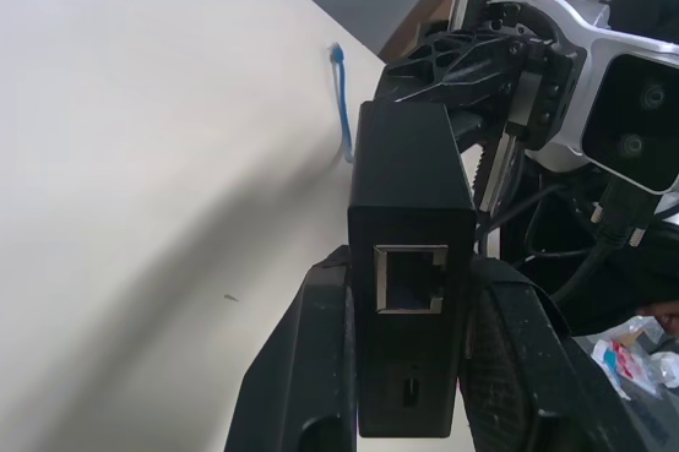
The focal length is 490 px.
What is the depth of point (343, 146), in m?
0.379
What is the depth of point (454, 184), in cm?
8.2
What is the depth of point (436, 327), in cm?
8.3
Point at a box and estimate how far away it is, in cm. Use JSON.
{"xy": [411, 260], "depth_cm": 8.0}
